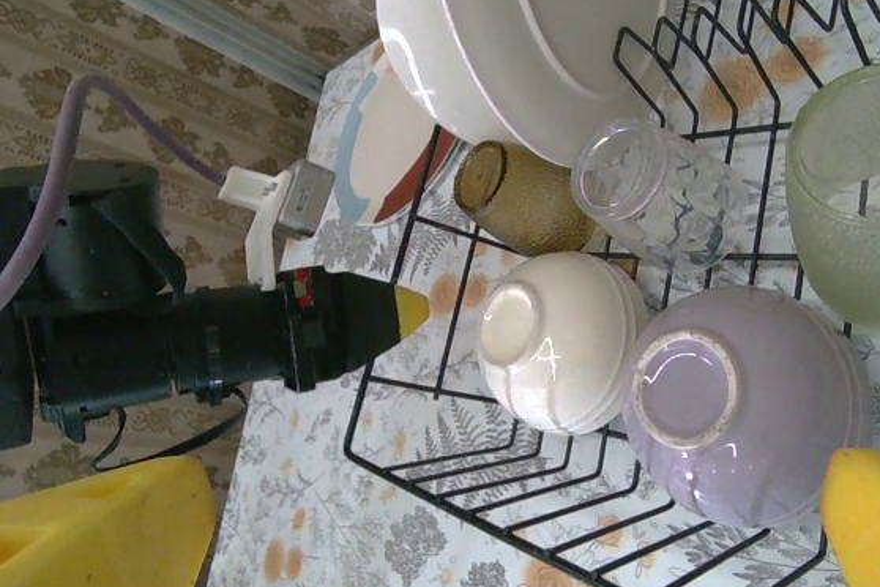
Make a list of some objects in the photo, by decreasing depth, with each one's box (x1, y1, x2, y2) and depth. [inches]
amber glass: [454, 142, 596, 256], 15.1 in
white bowl: [476, 252, 647, 434], 13.3 in
clear glass: [571, 120, 749, 273], 12.2 in
purple bowl: [625, 287, 871, 527], 9.7 in

